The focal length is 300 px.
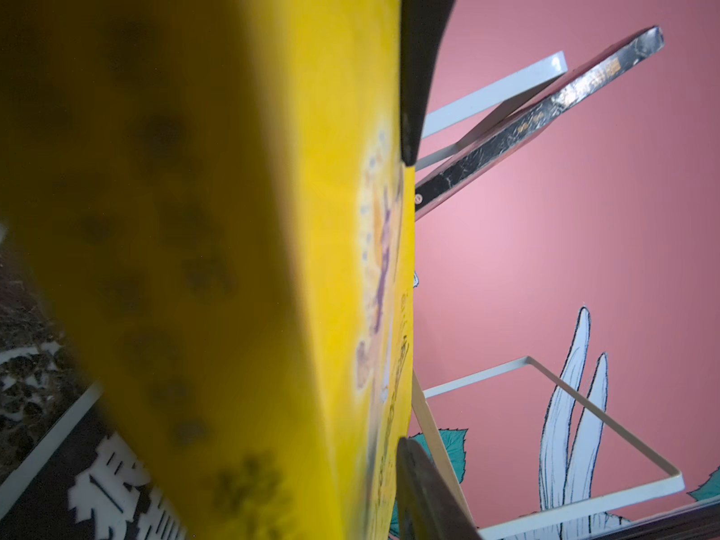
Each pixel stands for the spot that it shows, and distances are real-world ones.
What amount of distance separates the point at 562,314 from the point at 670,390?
0.248 m

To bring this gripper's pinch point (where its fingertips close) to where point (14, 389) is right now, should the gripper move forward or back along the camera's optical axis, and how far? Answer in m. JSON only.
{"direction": "forward", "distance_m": 0.059}

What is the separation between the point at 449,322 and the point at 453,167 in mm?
430

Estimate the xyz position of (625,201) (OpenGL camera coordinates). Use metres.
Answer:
(0.462, 0.111, -0.576)

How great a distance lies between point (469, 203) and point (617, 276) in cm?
29.8

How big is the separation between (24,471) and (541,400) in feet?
2.360

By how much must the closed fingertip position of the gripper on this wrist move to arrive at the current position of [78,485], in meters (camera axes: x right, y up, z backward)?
(-0.142, -0.055, -0.055)

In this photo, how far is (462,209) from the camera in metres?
0.566

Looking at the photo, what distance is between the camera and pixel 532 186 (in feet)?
1.854

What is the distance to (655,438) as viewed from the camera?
0.623m

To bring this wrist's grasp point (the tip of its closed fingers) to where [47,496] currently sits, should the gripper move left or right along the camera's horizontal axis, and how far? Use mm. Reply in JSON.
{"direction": "left", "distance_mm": 142}

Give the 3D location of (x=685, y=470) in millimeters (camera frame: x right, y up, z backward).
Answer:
(629, -365, -630)

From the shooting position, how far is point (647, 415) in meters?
0.619

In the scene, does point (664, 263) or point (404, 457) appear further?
point (664, 263)

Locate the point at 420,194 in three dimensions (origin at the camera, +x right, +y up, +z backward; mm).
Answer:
(40, 47, -210)

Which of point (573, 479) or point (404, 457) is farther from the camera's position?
point (573, 479)

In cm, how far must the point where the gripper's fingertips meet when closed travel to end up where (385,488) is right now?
3.3

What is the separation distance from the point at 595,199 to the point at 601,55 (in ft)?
1.454

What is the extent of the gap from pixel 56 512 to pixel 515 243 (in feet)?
2.085

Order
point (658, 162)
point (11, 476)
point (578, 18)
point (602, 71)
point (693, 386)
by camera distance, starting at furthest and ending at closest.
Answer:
point (693, 386), point (658, 162), point (578, 18), point (602, 71), point (11, 476)

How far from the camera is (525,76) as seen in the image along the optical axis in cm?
19.7

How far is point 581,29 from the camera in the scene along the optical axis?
0.533 m

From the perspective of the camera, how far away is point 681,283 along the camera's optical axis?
596 millimetres

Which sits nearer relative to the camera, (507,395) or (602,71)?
(602,71)

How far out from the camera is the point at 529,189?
56.5 centimetres

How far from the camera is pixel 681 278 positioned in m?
0.595

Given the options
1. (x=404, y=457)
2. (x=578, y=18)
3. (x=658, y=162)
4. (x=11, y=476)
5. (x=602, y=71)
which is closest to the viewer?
(x=404, y=457)
